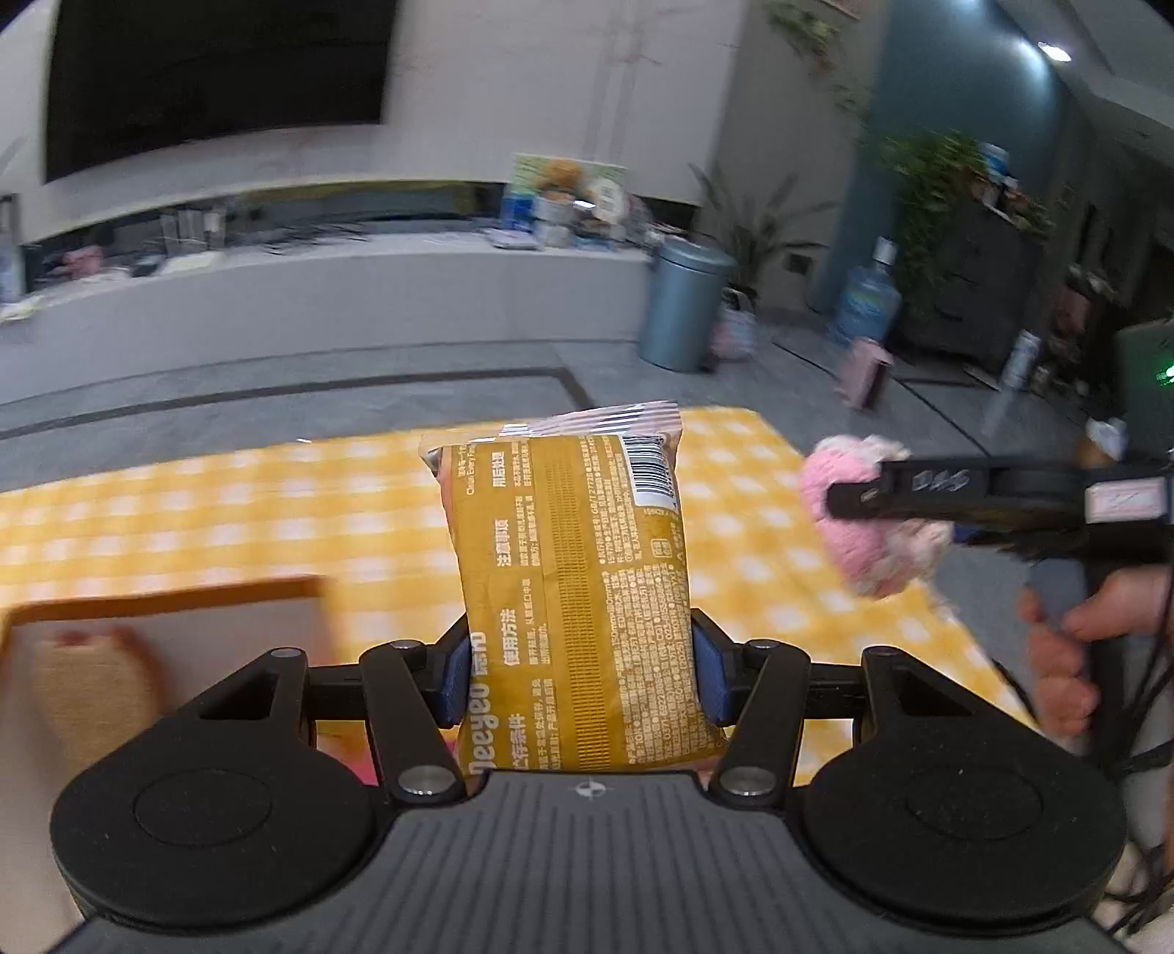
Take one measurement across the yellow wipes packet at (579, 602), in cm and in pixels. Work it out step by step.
Actual size ≈ 5.3 cm
Edge pixels: (466, 610), (688, 596)
Size in the image = √((688 − 466)² + (610 − 596)²) = 222 px
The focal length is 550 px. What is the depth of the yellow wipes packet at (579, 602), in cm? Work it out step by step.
Depth = focal length × actual size ÷ size in the image = 550 × 5.3 ÷ 222 = 13.1 cm
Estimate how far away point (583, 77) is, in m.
1.387
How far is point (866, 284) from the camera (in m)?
2.139
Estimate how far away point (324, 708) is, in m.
0.089
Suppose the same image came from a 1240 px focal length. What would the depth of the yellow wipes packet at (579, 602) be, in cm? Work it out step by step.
Depth = focal length × actual size ÷ size in the image = 1240 × 5.3 ÷ 222 = 29.6 cm
